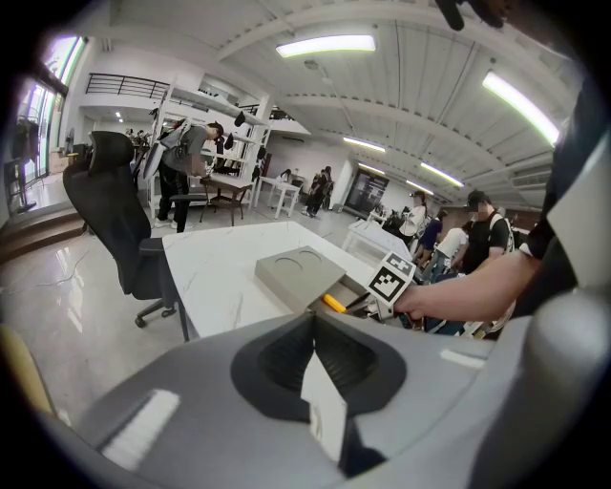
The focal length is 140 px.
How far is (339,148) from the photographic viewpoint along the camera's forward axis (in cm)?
464.9

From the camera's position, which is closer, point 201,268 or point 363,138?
point 201,268

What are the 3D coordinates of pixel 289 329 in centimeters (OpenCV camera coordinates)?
(-1.1, 5.1, 7.7)

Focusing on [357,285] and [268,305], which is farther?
[357,285]

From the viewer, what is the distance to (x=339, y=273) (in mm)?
460

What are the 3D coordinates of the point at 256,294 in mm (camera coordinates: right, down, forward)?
(-127, 127, 333)

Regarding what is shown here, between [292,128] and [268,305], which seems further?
[292,128]

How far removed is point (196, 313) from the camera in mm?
225

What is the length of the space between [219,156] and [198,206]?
39.78 inches

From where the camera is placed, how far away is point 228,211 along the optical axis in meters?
2.556

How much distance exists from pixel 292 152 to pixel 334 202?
2662mm

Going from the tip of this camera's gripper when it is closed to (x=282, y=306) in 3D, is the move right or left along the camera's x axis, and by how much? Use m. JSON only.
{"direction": "left", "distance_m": 0.071}

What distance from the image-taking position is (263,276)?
369 millimetres

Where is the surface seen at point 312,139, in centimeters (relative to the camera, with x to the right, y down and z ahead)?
(18.4, -396.7, 482.7)

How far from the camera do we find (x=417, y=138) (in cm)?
239.5

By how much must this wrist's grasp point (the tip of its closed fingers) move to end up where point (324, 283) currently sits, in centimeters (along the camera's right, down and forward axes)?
(3.7, 5.8, 28.0)

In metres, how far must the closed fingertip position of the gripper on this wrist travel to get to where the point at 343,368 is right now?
0.048

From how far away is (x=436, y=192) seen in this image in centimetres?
420.2

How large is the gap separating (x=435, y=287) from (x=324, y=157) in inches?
225.54

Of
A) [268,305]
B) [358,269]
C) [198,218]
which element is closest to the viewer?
[268,305]

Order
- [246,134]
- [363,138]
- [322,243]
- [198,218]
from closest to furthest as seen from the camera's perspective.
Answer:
[322,243] → [198,218] → [246,134] → [363,138]

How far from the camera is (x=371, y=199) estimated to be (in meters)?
5.011

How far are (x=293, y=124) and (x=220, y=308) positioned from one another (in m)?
6.301

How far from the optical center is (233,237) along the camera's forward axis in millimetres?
519

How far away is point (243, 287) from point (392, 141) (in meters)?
4.815

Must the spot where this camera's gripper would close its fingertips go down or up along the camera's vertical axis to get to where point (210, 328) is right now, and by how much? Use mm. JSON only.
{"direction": "down", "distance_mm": 106}

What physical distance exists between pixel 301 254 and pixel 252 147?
3.370 meters
